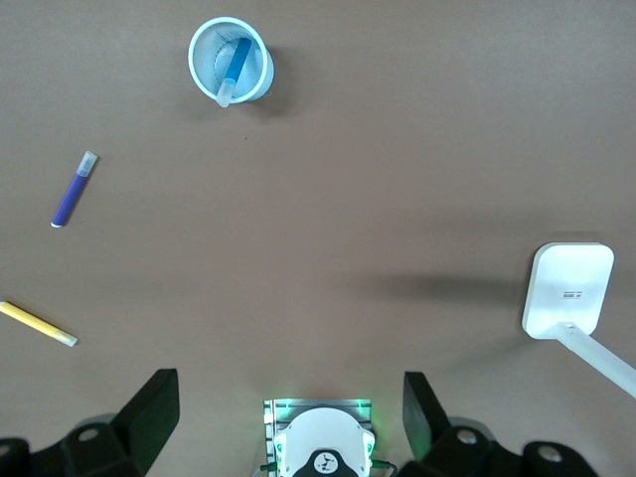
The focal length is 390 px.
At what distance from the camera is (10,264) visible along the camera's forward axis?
61.7 centimetres

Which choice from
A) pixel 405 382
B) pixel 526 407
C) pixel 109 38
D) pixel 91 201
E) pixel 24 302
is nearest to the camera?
pixel 405 382

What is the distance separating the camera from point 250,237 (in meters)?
0.604

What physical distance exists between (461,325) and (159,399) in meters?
0.607

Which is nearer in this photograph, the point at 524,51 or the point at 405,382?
the point at 405,382

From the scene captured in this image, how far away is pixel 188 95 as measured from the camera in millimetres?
538

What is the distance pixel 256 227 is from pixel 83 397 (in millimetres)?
468

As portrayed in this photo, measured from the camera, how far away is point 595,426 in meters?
0.724

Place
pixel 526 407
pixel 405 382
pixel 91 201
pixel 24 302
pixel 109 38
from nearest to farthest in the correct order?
pixel 405 382 → pixel 109 38 → pixel 91 201 → pixel 24 302 → pixel 526 407

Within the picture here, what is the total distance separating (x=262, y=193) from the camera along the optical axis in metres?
0.582

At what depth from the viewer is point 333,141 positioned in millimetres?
558

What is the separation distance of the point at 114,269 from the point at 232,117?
31.3 cm

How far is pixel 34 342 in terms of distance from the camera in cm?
66.2

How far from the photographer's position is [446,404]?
2.316 ft

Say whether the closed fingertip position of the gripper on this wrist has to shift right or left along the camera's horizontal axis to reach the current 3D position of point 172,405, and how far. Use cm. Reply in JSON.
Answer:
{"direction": "left", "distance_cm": 4.6}

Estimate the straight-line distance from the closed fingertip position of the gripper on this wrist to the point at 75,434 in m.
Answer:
0.082

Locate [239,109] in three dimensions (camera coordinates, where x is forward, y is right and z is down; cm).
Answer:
(54.4, -11.4, -18.5)

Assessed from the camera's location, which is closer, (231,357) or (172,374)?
(172,374)

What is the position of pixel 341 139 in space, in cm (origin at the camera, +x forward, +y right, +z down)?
(55.7, 3.0, -14.5)

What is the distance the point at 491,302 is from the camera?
2.102ft

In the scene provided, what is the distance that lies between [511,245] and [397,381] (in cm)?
30.5

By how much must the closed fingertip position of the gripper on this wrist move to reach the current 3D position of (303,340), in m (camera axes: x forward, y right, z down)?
(0.498, -0.018, 0.113)

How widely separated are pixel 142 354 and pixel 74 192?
295 millimetres

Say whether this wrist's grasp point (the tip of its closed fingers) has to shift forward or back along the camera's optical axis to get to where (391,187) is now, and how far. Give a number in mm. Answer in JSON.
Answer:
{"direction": "forward", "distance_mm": 416}

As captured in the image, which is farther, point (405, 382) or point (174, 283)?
point (174, 283)

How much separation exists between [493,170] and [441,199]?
0.281 ft

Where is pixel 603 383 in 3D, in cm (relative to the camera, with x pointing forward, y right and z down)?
(69.3, 51.5, 26.0)
